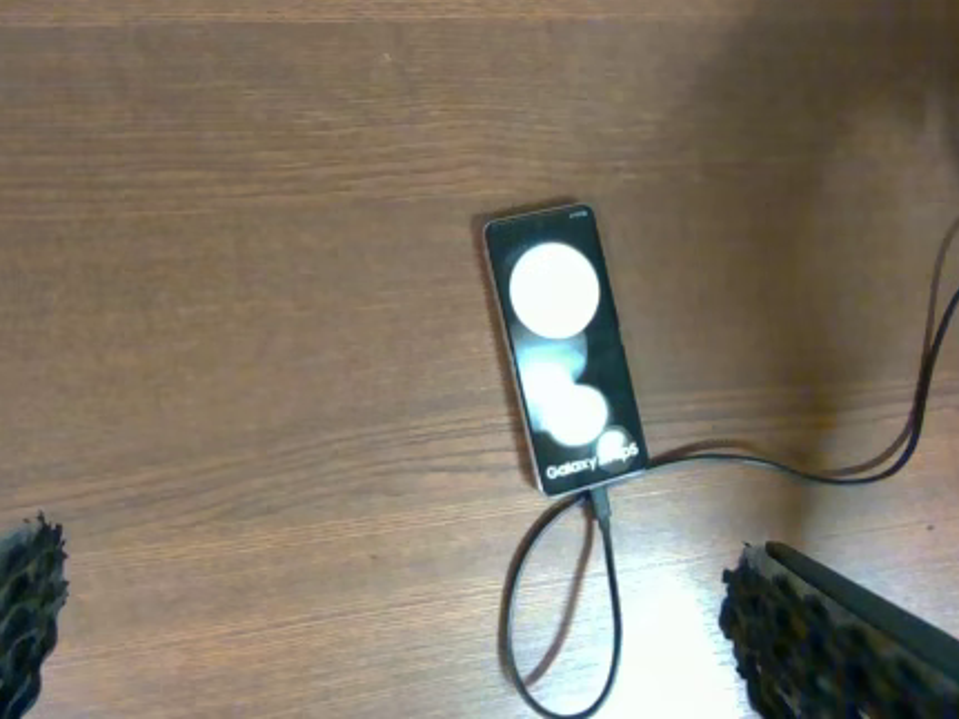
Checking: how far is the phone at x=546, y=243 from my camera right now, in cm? 42.9
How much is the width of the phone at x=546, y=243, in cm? 7.0
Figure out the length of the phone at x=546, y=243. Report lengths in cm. 16.6
